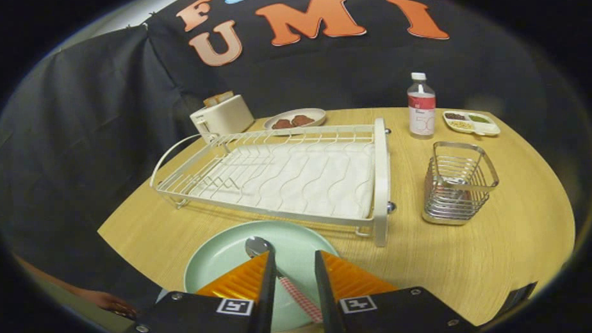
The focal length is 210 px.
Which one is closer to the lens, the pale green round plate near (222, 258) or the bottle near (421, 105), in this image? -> the pale green round plate
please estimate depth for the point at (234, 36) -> 66.0 cm
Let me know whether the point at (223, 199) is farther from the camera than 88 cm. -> no
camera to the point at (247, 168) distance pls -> 48.9 cm
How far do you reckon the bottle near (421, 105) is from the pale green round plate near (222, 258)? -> 49.2 cm
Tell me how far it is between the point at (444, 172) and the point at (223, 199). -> 44.5 cm
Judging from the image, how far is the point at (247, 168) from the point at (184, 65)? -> 77.3 cm
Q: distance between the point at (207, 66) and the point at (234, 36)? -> 21.1 cm
